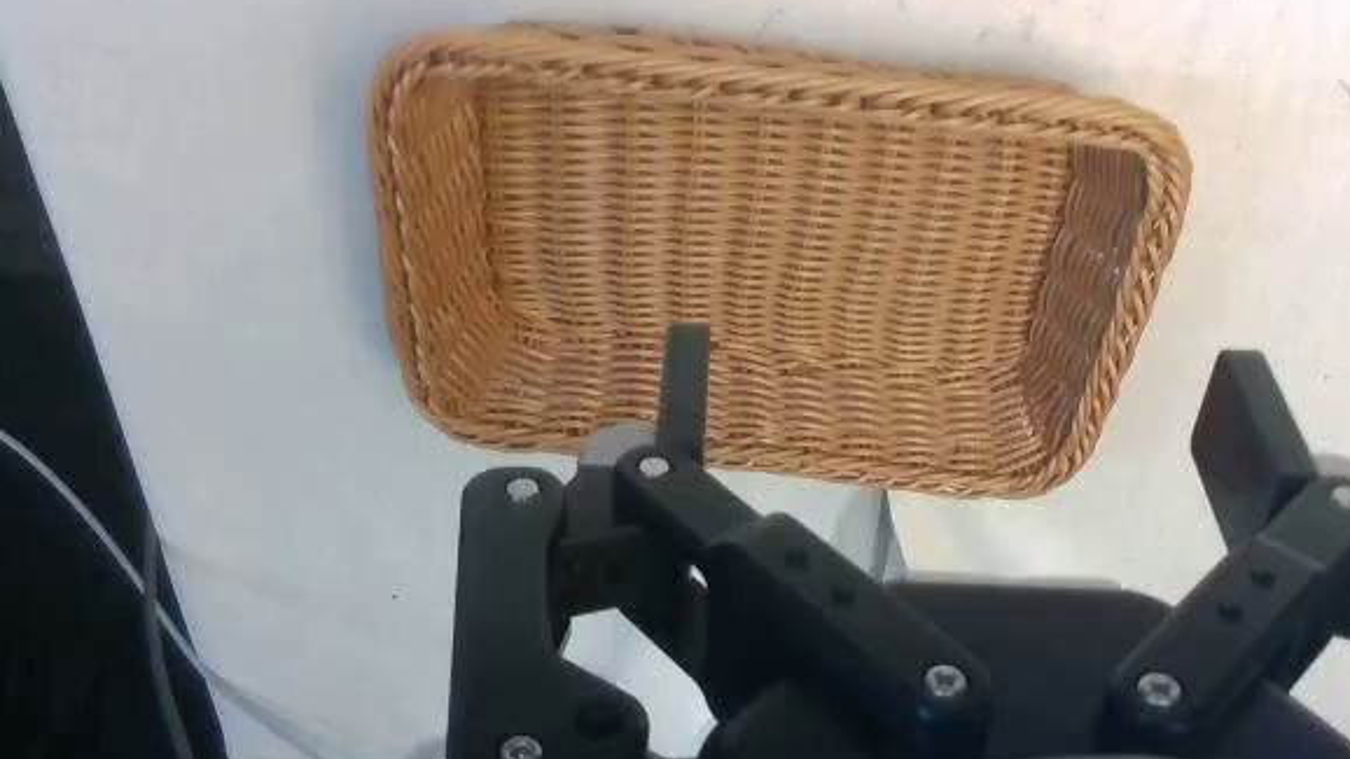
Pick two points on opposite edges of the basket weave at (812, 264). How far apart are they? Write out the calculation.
Actual span ≈ 29.5 cm
Opposite edges: (381, 220), (1153, 299)
Apparent span = √((1153 − 381)² + (299 − 220)²) = 776 px
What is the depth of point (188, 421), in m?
0.69
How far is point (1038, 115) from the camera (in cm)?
49.3
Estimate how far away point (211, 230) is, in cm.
61.5
